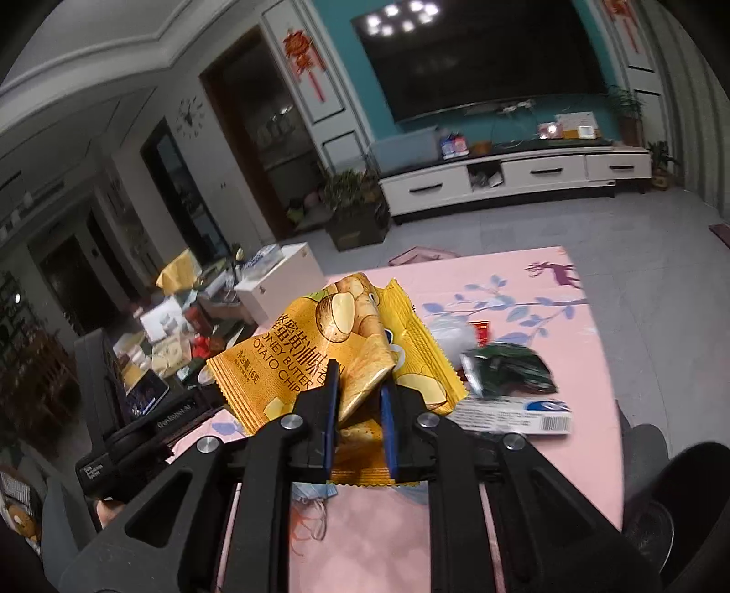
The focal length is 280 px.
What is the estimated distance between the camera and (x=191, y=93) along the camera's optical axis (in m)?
1.965

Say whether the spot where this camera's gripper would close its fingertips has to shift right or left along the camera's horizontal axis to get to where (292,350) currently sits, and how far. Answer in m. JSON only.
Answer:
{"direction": "left", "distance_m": 0.036}

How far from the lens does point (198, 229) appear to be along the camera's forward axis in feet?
10.752

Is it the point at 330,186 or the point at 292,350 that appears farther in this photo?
the point at 330,186

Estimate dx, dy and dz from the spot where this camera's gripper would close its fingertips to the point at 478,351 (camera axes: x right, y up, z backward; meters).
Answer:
(0.113, -0.018, -0.126)

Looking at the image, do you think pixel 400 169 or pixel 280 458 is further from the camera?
pixel 400 169

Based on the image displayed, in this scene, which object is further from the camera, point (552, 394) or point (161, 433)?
point (552, 394)

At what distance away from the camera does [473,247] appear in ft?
4.554

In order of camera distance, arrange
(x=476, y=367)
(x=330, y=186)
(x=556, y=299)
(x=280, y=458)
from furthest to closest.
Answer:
(x=330, y=186)
(x=556, y=299)
(x=476, y=367)
(x=280, y=458)

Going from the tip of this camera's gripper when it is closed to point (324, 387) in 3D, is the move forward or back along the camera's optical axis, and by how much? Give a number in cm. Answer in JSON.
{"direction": "back", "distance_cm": 3.2}

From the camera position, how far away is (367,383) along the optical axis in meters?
0.097

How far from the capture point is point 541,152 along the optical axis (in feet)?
4.284

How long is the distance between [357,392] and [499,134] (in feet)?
6.878

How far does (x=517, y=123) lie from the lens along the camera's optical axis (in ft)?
4.746

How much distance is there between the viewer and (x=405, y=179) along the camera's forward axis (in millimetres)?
1752

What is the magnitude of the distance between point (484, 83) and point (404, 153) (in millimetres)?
791

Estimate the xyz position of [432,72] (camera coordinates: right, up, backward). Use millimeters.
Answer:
(476, 1516, -1411)

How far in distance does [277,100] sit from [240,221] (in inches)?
56.09

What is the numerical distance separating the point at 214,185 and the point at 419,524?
11.155 ft

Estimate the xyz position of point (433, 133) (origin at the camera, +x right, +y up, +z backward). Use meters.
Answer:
(0.467, 1.057, -1.572)

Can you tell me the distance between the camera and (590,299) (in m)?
0.793

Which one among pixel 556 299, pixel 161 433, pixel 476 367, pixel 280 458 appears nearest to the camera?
pixel 280 458

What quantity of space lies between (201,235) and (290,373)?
3.961 m

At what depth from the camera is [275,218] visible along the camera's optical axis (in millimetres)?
2988

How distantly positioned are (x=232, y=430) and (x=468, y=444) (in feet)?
1.470

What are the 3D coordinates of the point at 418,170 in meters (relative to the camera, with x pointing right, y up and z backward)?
(0.370, 0.819, -1.684)

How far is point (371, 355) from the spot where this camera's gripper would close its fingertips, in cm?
2.4
